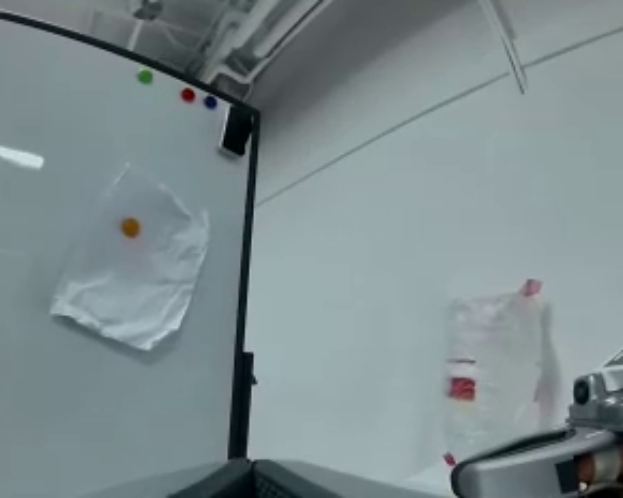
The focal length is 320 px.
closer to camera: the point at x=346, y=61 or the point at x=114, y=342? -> The point at x=114, y=342.
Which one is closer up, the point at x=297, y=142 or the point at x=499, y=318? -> The point at x=499, y=318.
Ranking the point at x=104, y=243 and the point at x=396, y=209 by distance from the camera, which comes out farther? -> The point at x=396, y=209.
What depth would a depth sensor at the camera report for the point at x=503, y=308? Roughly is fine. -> Roughly 79 centimetres.
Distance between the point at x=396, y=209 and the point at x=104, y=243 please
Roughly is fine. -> Roughly 123 centimetres.
